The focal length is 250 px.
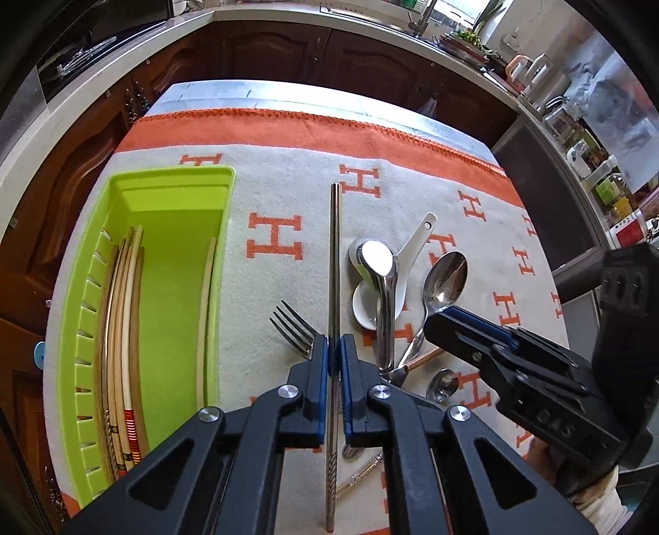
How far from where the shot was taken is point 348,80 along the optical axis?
610 mm

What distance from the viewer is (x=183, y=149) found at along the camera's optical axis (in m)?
0.221

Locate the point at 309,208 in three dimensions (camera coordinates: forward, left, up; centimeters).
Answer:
(22.7, 1.7, 6.6)

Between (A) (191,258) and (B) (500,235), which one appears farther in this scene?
(B) (500,235)

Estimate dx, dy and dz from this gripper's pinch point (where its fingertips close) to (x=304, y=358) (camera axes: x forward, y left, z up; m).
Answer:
(0.044, 0.016, -0.021)

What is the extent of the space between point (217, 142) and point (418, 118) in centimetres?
36.3

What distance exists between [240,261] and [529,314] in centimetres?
34.8

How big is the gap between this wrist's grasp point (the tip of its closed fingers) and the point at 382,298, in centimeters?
7.1

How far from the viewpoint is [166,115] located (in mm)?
235

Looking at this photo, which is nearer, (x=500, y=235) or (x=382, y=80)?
(x=500, y=235)

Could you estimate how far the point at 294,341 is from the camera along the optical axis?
176mm

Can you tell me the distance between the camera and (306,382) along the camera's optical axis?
0.087 meters

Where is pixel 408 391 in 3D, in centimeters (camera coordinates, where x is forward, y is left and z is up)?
(18.1, -6.4, -8.9)

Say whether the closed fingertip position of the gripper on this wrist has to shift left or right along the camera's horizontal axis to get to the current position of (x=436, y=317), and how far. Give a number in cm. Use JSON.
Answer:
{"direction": "right", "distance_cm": 6.4}

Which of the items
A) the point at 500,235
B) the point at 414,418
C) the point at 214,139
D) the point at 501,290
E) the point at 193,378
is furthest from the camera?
the point at 500,235

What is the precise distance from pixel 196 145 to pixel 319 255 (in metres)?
0.193

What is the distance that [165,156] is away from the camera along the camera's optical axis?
21.1 cm

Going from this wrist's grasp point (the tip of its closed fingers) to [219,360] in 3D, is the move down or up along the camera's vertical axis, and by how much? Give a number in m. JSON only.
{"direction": "down", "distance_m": 0.021}

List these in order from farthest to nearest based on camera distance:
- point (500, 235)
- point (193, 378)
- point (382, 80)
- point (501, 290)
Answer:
1. point (382, 80)
2. point (500, 235)
3. point (501, 290)
4. point (193, 378)

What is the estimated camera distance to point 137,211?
17.8cm

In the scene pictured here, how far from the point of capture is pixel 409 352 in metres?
0.192

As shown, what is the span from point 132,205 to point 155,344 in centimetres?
12.7

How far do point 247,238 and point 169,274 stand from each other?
7.1 centimetres

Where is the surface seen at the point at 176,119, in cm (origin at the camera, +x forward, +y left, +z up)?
(23.7, 19.8, 20.8)

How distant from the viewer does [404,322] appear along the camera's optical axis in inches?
8.08

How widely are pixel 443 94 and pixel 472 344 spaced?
896 mm
